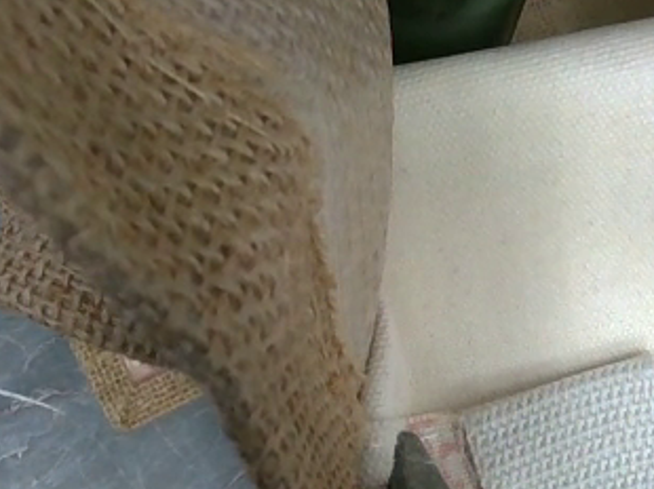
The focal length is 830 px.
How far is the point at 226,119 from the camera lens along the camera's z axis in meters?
0.069

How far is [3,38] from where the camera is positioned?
0.056 meters

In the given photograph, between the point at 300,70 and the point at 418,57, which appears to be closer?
the point at 300,70

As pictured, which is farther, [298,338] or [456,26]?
[456,26]

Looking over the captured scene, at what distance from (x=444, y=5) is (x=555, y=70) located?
0.021 meters

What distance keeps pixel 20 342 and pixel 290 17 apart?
19.0cm

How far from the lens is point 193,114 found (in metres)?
0.066

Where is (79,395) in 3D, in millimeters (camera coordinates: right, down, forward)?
(-73, 45, 244)

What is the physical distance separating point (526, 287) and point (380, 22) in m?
0.056

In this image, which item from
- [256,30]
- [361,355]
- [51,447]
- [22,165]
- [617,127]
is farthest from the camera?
[51,447]

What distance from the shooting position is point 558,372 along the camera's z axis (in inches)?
5.80

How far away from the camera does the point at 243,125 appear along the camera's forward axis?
2.74 inches

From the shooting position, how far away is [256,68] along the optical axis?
73mm

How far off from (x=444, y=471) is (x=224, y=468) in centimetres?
11.7

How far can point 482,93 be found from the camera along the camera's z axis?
0.403 ft

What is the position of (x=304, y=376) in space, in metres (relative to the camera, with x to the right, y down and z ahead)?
(-0.002, 0.013, 0.079)

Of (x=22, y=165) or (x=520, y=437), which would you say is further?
(x=520, y=437)

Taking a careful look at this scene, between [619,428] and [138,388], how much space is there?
0.147 meters

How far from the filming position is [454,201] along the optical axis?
13.1 cm

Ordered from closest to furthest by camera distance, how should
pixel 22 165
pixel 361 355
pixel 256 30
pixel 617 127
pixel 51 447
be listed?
pixel 22 165 < pixel 256 30 < pixel 361 355 < pixel 617 127 < pixel 51 447

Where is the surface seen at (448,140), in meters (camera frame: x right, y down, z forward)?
(0.018, -0.015, 0.126)

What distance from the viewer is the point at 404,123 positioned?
4.89 inches
